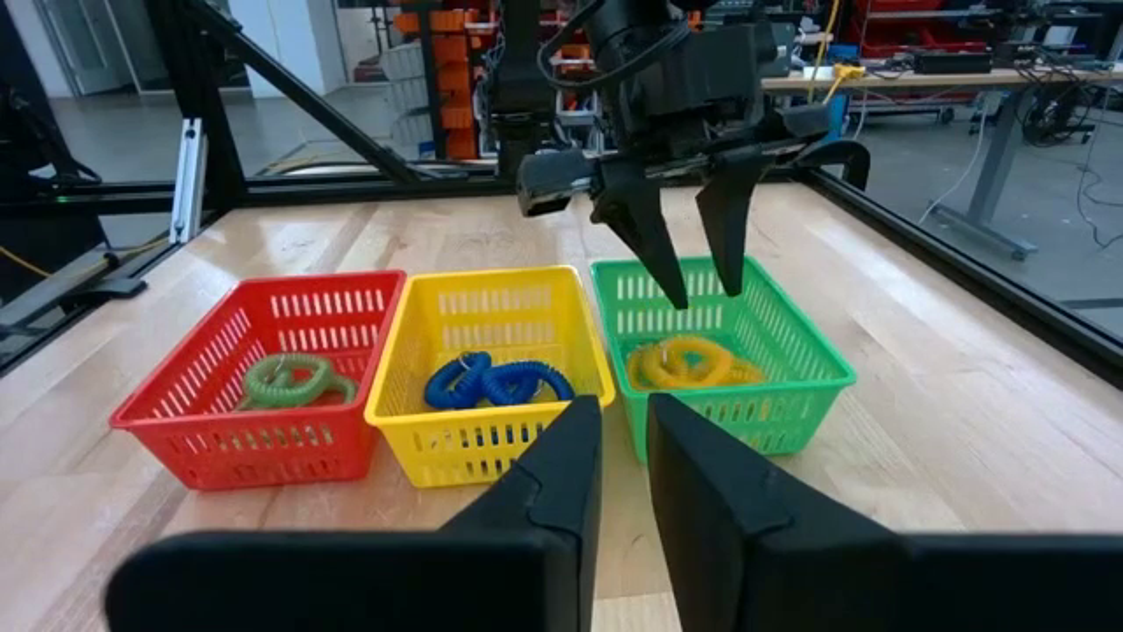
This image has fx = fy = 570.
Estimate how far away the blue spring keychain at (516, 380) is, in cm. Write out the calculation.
Actual size ≈ 7.8 cm
Edges: (430, 380), (565, 380)
Size in the image = 565 − 430 = 135 px
Depth = focal length × actual size ÷ size in the image = 570 × 7.8 ÷ 135 = 32.9 cm
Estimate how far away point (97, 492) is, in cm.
28.5
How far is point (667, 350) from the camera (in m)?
0.330
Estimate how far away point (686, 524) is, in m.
0.078
